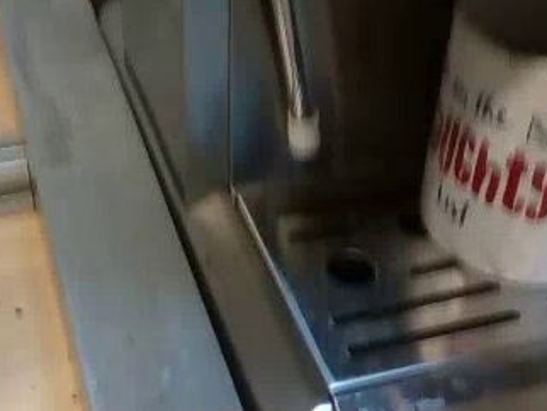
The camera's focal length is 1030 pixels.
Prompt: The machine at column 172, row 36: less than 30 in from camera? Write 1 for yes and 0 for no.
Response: 1

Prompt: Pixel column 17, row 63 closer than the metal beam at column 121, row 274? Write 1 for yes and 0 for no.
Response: 0

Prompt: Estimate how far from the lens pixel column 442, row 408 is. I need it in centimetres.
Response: 34.0

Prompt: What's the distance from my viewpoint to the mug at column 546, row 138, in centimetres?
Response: 34.0

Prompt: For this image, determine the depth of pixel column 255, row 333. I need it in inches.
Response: 14.2

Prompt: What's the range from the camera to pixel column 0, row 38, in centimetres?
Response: 51.9

